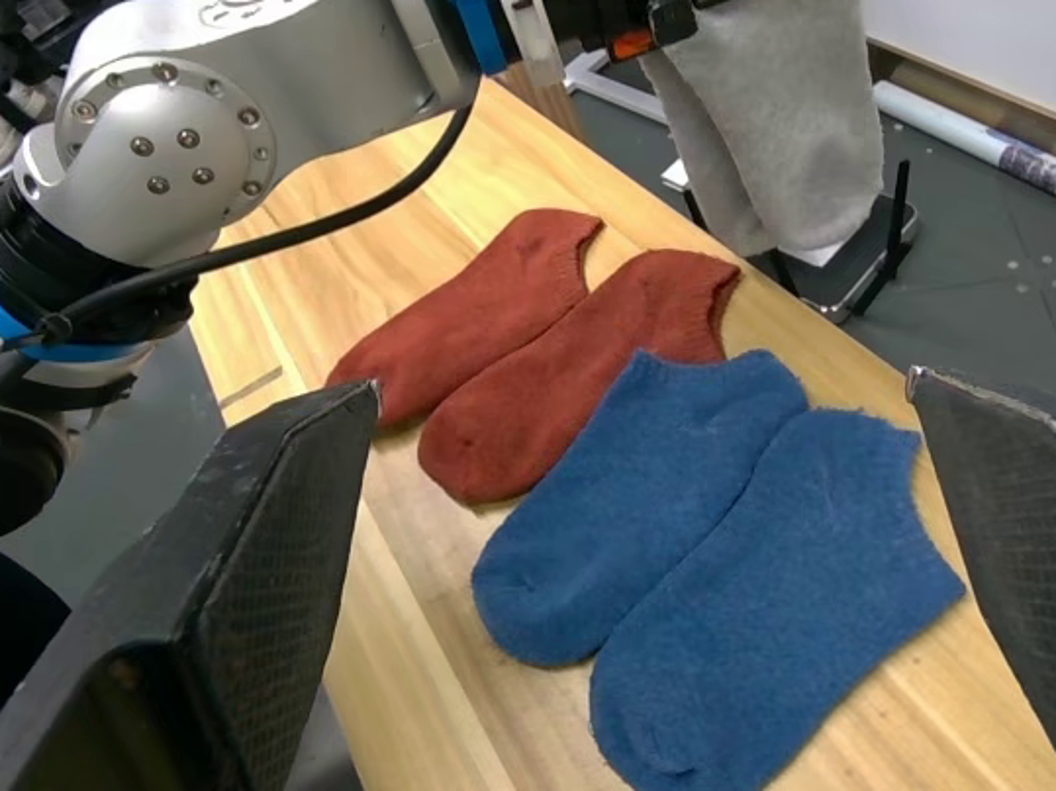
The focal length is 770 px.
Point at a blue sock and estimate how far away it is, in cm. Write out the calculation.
Location: (671, 447)
Endpoints: (509, 651), (744, 354)
Size in the image = √((744 - 509)² + (651 - 354)²) = 379 px
Real size ≈ 16.8 cm
Distance from the camera = focal length · real size / size in the image = 770 · 16.8 / 379 = 34.1 cm
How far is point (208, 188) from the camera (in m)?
0.219
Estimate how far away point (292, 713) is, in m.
0.074
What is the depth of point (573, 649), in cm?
30.9
